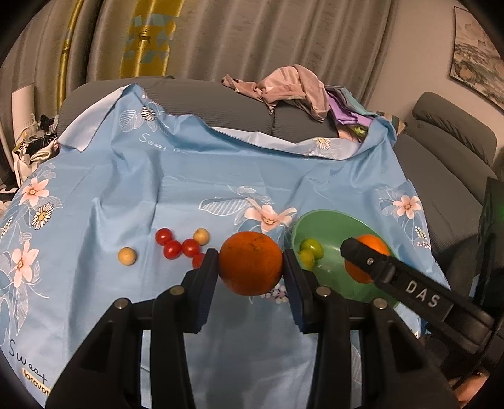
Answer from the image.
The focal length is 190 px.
Split the photo with one vertical cut so the small yellow fruit at [126, 254] and the large dimpled orange at [249, 256] land in different parts: is the large dimpled orange at [249, 256] in the left or right part?
=> Right
Wiping the photo from its right edge toward its left edge, which gets reached sooner, the small yellow fruit at [126, 254] or the large dimpled orange at [249, 256]?
=> The large dimpled orange
